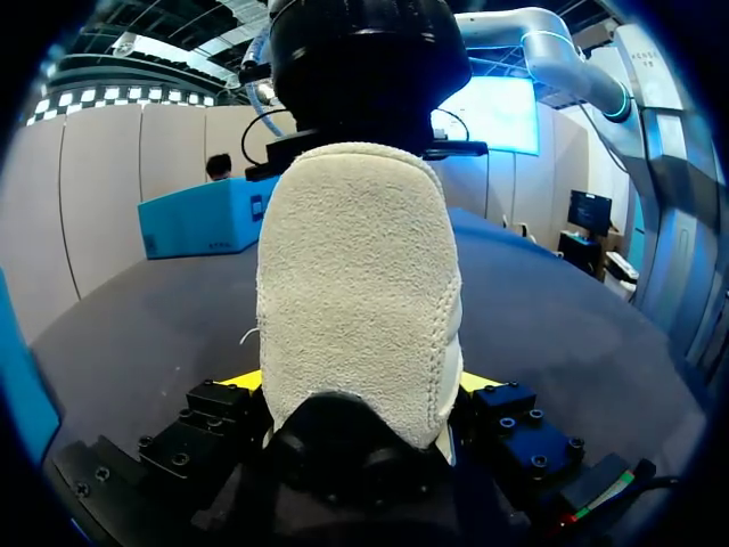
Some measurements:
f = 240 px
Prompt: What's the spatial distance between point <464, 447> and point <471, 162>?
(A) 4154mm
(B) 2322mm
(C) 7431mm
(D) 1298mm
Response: B

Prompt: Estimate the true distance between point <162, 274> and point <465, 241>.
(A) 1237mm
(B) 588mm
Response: B

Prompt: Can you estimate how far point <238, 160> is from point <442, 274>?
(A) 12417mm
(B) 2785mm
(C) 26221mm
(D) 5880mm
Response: B

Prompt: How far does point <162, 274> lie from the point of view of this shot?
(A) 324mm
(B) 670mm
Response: A

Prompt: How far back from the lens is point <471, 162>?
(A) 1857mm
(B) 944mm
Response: A

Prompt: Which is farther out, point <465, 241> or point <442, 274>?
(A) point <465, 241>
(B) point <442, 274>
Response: A

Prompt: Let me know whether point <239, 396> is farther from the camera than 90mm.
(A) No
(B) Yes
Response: A

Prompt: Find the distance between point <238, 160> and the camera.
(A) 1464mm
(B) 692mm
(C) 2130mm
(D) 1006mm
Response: C

